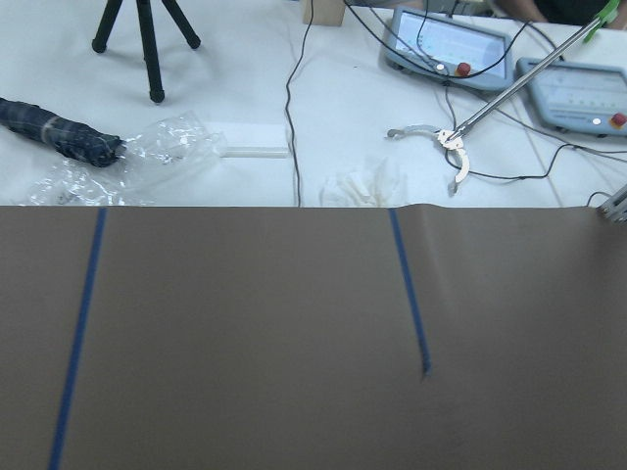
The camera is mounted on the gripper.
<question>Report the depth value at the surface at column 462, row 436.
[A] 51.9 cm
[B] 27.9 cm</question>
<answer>[A] 51.9 cm</answer>
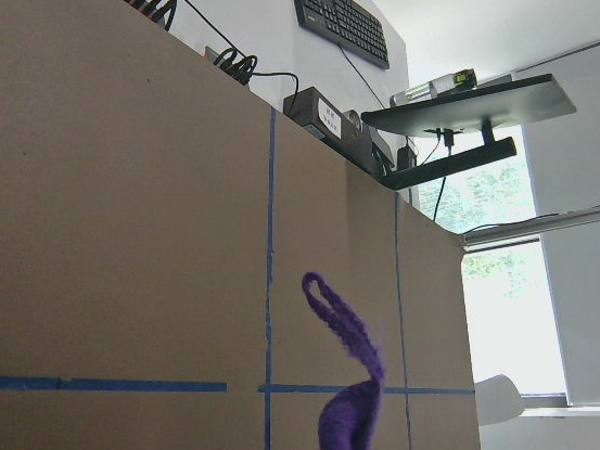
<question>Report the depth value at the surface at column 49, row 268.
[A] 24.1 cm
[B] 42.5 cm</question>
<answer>[B] 42.5 cm</answer>
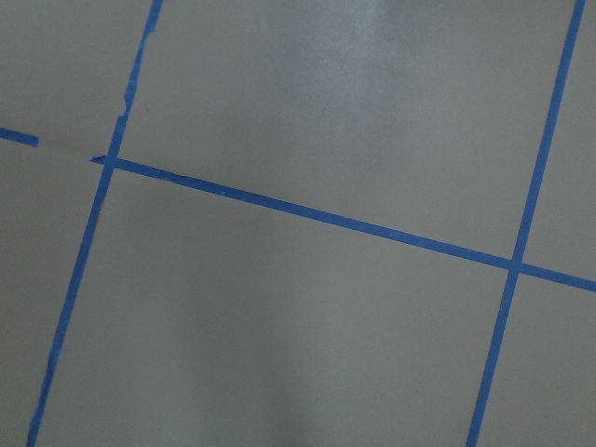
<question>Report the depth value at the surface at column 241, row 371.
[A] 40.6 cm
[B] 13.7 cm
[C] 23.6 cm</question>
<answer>[A] 40.6 cm</answer>
